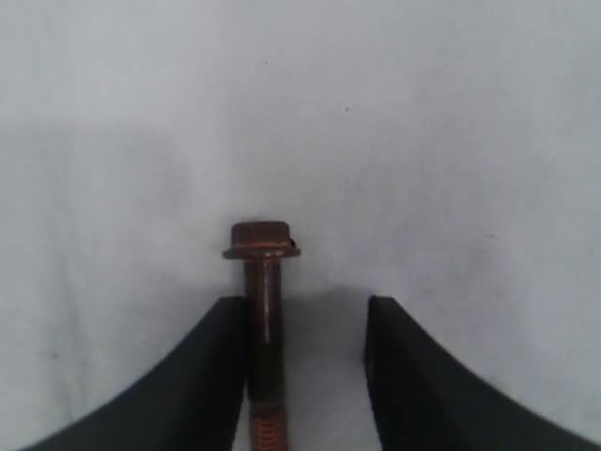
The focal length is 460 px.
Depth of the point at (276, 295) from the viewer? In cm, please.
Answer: approximately 11.9 centimeters
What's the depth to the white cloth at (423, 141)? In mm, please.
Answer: approximately 138 millimeters
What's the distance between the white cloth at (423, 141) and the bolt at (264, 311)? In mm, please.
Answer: approximately 68 millimeters
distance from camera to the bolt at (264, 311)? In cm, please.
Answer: approximately 11.8 centimeters
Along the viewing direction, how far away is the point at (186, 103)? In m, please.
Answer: approximately 0.143 meters
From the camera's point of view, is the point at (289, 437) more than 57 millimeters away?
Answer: yes
